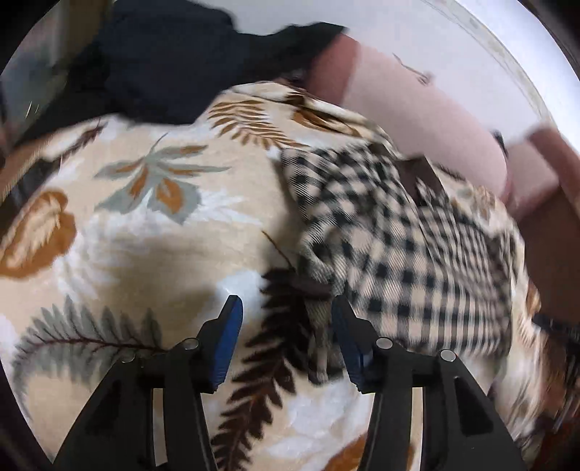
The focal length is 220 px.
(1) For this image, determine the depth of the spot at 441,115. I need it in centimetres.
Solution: 41.6
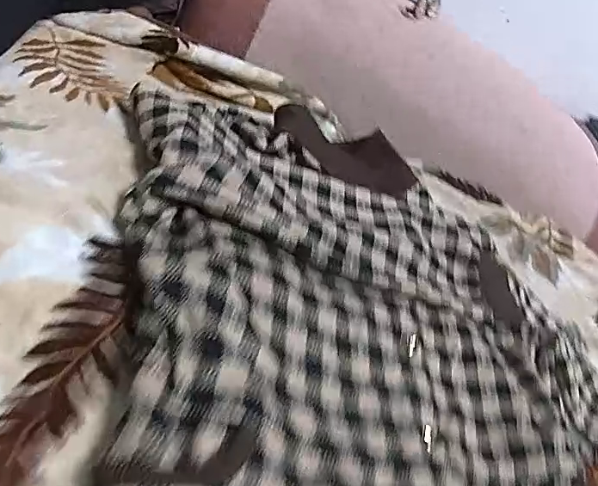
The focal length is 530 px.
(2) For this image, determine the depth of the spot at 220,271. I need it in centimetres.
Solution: 31.2
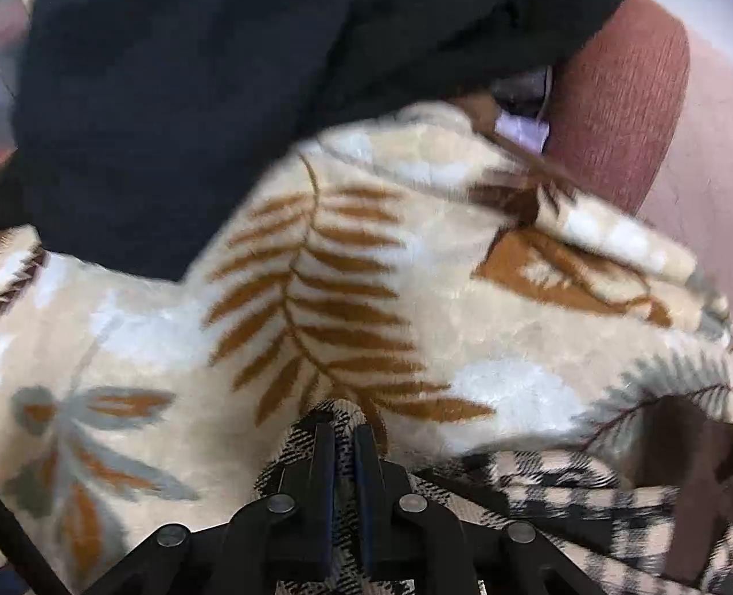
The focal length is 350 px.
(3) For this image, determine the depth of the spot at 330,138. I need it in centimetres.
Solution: 23.0
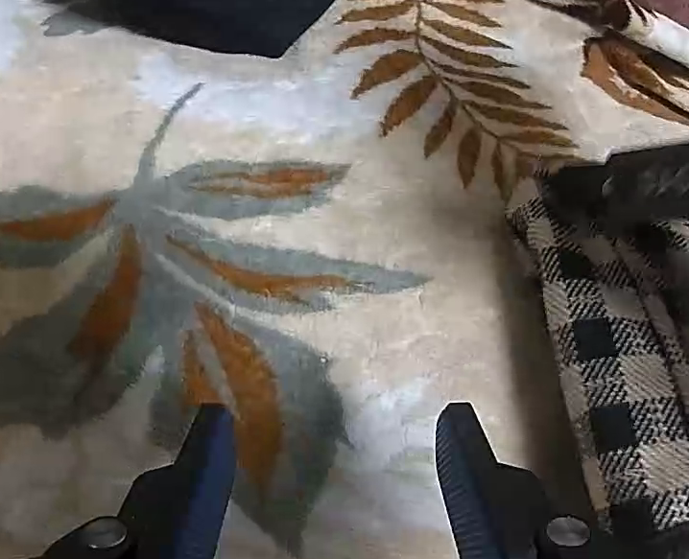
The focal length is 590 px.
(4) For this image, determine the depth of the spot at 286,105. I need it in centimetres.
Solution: 22.9
